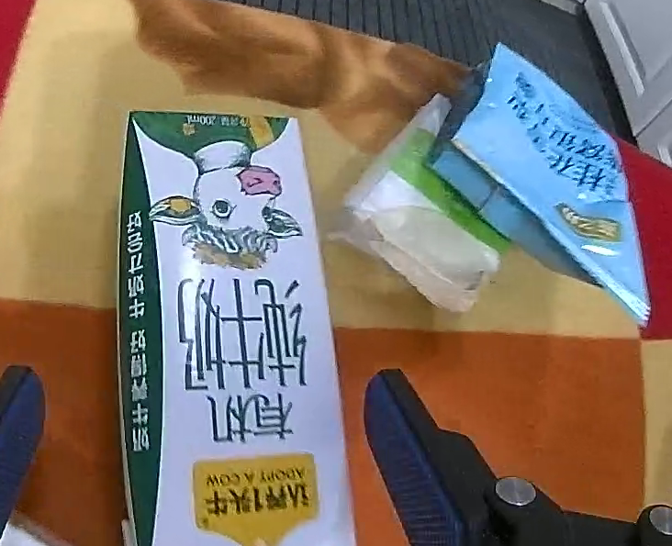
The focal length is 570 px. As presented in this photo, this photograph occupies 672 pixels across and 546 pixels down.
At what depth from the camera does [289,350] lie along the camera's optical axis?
12.5cm

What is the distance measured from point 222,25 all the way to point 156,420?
6.51 inches

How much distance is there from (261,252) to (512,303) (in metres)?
0.107

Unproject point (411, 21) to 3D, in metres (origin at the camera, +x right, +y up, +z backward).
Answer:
(0.175, 0.506, -1.079)

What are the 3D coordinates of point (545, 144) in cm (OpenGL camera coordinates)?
(7.3, 4.2, -18.0)

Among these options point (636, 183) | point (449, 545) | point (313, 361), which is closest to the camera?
point (449, 545)

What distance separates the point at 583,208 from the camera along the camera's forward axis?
16.4 cm

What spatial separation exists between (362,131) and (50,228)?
4.58 inches

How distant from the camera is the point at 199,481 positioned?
10.7cm

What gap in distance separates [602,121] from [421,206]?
3.891 ft

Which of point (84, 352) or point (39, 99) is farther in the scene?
point (39, 99)

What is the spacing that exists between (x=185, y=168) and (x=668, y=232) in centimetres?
24.0

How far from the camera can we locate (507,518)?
3.06 inches

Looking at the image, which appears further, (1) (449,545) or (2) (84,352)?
(2) (84,352)

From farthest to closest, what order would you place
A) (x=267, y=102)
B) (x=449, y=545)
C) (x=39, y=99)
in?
(x=267, y=102) > (x=39, y=99) > (x=449, y=545)

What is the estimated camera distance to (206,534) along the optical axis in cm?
10.3

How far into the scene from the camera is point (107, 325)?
15.0 cm

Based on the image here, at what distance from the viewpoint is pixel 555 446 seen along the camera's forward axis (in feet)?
0.595

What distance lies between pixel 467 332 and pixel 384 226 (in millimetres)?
50

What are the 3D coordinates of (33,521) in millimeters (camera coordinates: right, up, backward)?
(-74, -66, -121)

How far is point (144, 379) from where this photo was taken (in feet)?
0.370

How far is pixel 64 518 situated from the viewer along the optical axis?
0.411 ft

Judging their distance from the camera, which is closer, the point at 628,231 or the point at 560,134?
the point at 628,231
